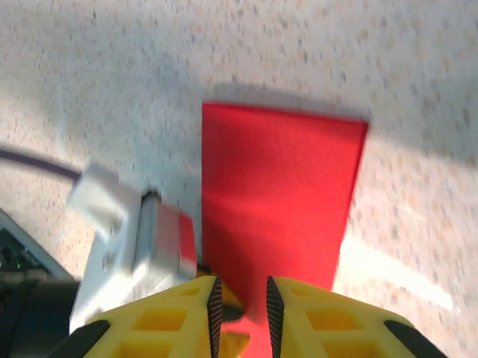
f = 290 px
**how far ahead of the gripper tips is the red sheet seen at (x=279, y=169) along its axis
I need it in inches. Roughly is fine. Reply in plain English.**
Looking down the gripper's axis, the fingertips are behind the red sheet seen at (x=279, y=169) by 3 in.

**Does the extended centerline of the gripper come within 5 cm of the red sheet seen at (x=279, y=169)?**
Yes

